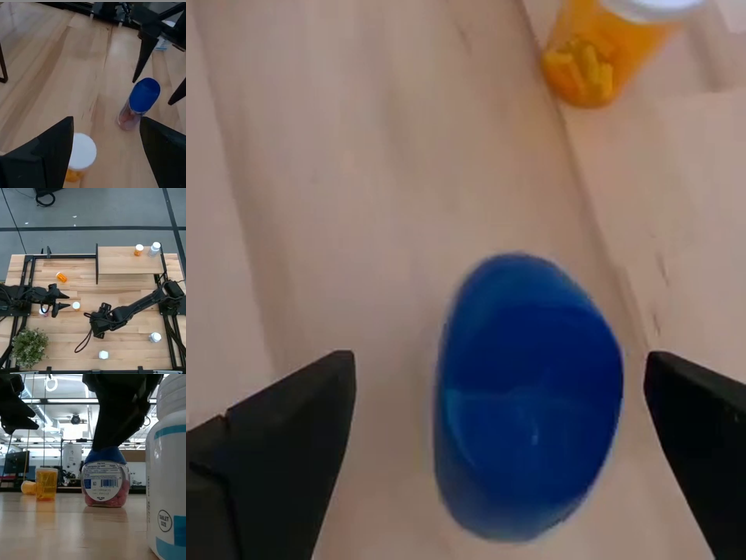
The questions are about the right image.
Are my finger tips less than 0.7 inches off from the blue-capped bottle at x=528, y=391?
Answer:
Yes.
